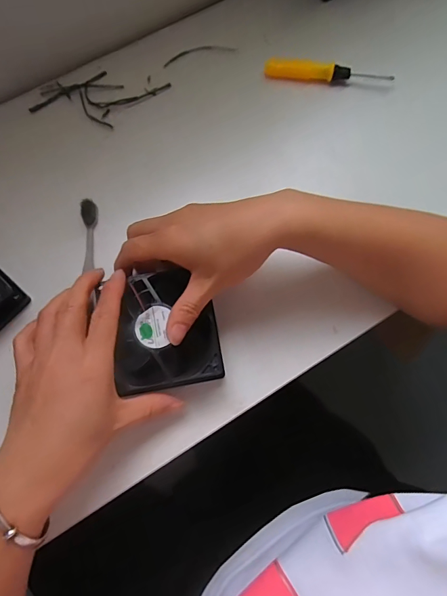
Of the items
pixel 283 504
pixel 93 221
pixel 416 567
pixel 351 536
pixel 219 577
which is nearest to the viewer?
pixel 416 567

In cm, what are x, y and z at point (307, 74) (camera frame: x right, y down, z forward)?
(8.9, -23.6, 40.7)

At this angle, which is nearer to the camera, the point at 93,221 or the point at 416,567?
the point at 416,567

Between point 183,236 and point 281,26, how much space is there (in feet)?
1.008

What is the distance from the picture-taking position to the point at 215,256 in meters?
0.281

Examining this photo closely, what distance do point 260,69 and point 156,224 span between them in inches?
9.28

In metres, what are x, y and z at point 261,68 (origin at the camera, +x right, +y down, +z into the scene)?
(0.041, -0.247, 0.413)

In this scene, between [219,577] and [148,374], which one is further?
[219,577]

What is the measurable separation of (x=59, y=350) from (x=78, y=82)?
30.1 cm

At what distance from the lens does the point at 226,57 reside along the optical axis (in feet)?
1.376

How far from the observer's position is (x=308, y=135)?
0.453 metres

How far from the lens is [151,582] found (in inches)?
21.06

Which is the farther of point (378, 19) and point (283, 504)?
point (283, 504)

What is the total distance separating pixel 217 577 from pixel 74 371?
29.1 cm

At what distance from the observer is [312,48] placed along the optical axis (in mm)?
418

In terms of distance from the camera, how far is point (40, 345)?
11.06 inches

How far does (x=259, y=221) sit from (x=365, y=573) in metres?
0.233

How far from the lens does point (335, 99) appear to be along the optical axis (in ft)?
1.400

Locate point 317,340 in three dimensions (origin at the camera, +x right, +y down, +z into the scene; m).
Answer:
(0.084, 0.038, 0.344)

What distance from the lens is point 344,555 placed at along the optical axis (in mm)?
252

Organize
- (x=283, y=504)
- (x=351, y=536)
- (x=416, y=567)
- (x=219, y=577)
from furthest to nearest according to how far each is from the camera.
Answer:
(x=283, y=504), (x=219, y=577), (x=351, y=536), (x=416, y=567)

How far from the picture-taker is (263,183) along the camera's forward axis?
0.468 meters

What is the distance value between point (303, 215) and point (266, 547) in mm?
342
